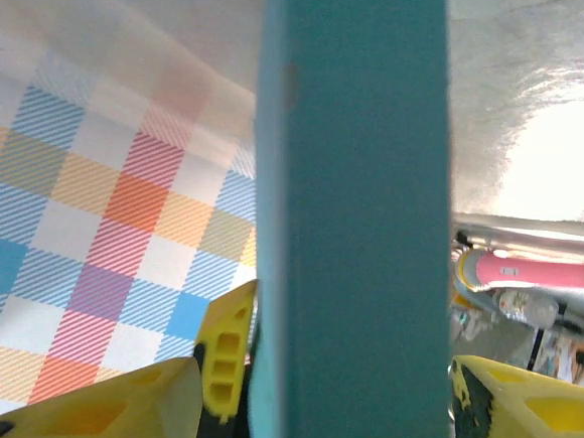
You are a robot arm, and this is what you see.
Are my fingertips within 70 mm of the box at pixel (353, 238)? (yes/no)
Yes.
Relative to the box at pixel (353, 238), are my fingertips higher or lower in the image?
Lower.
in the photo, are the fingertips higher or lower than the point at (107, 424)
Higher.
